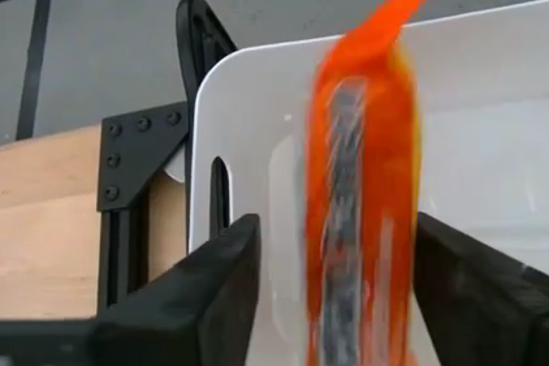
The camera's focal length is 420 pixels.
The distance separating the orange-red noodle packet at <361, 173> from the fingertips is 23 mm.
